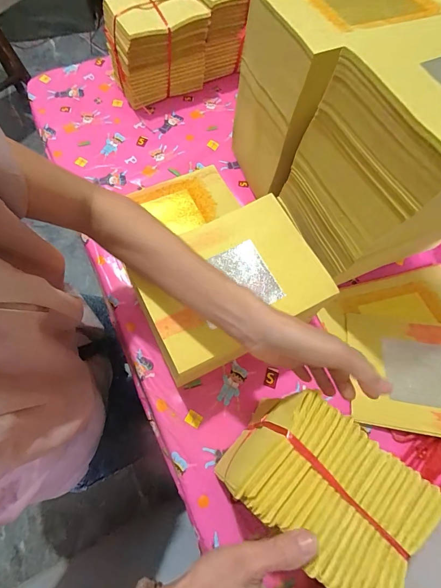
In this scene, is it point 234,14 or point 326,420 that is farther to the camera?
point 234,14

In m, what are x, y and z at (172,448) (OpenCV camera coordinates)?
(-0.071, 0.208, 0.428)

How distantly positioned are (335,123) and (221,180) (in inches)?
10.31

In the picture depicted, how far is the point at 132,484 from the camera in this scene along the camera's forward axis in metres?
1.020

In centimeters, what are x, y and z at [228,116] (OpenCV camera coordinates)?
(0.6, -37.0, 65.8)

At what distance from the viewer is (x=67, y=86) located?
635 millimetres

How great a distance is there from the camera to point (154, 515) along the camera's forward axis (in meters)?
0.998

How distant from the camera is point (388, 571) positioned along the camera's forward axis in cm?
27.7

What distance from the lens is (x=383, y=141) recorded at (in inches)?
12.69

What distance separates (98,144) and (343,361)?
22.99 inches

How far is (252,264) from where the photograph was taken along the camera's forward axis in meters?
0.420

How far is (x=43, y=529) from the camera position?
94.6 cm

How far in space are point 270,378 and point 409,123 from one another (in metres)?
0.340

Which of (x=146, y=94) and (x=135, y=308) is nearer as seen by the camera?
(x=135, y=308)

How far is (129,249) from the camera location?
328 mm

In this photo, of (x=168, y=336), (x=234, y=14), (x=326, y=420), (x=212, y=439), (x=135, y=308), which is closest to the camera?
(x=326, y=420)

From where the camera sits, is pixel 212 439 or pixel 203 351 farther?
pixel 212 439

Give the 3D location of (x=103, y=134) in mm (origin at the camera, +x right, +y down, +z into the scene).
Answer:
(-242, -318, 597)

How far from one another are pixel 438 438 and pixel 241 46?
0.771m

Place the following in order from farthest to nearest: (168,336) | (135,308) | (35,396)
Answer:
1. (135,308)
2. (168,336)
3. (35,396)

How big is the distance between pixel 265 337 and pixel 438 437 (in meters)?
0.336

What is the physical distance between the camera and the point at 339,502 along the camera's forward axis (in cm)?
28.8

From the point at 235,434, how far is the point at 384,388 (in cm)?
22.8
